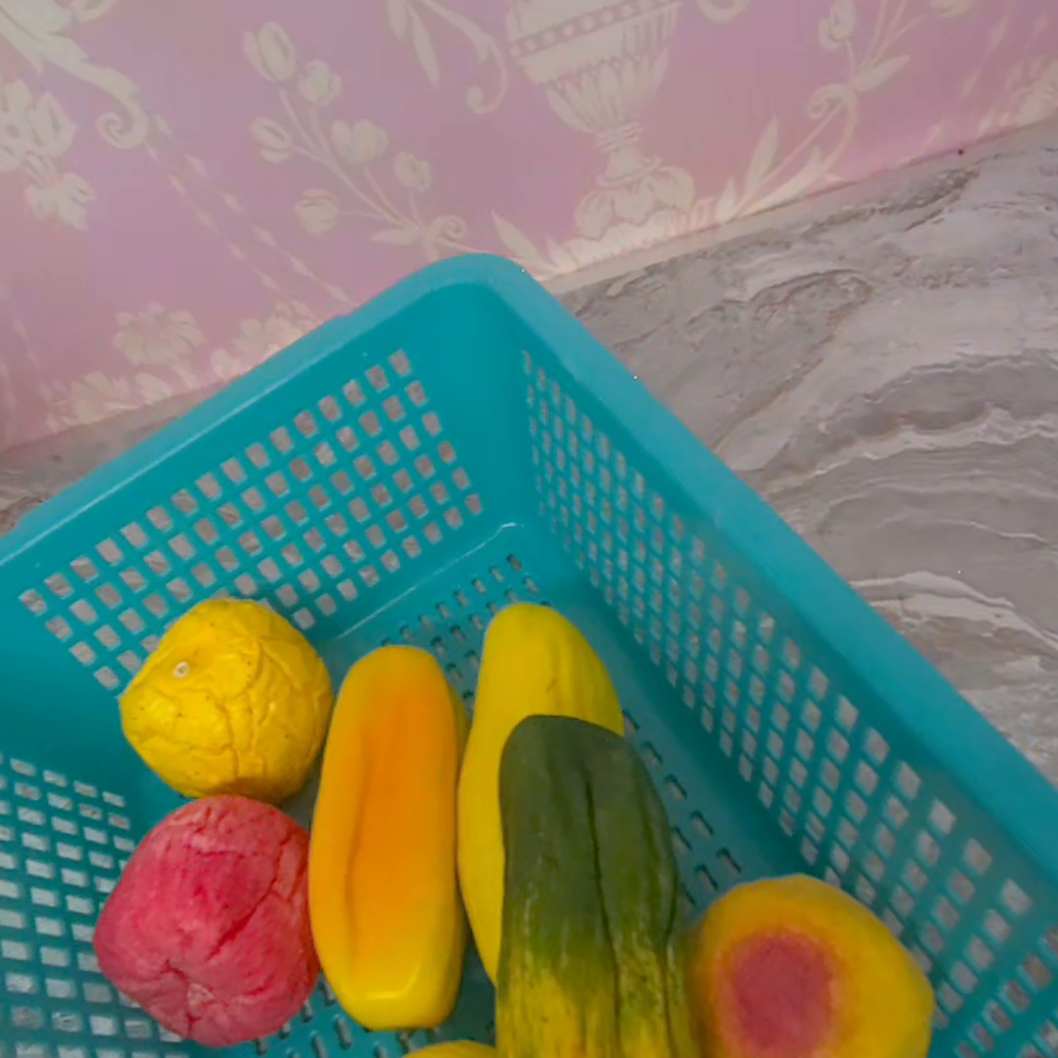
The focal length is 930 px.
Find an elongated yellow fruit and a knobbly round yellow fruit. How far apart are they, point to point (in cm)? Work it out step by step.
Elongated yellow fruit: at (386, 926), depth ≈ 28.6 cm
Knobbly round yellow fruit: at (231, 695), depth ≈ 33.8 cm
Difference in the image plane ≈ 8.9 cm
Depth difference = 33.8 − 28.6 = 5.2 cm
Total distance = √(difference in the image plane² + depth difference²) = √(8.9² + 5.2²) = 10.3 cm
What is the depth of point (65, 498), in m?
0.362
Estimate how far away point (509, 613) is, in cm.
34.4
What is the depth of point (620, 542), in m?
0.341
